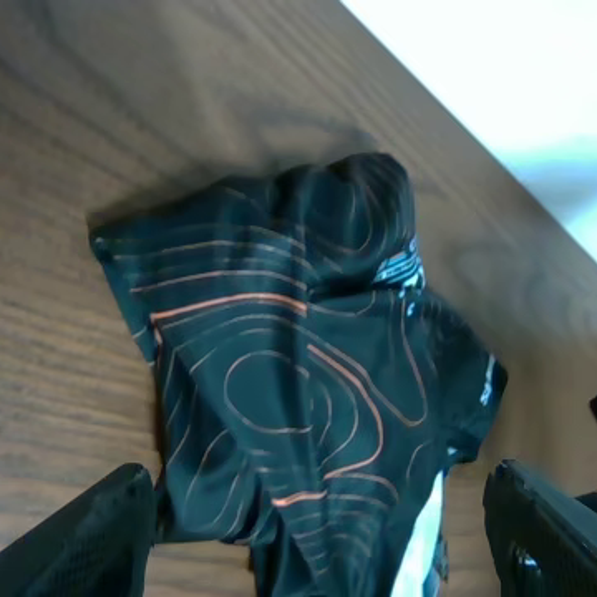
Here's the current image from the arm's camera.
Q: The cloth at pixel x=329, y=378: still ahead of the fingertips after they advance 6 centimetres in the direction they face?
A: yes
Q: The gripper needs to line up with the cloth at pixel x=329, y=378; what side-to-side move does that take?
A: right: 0.4 centimetres
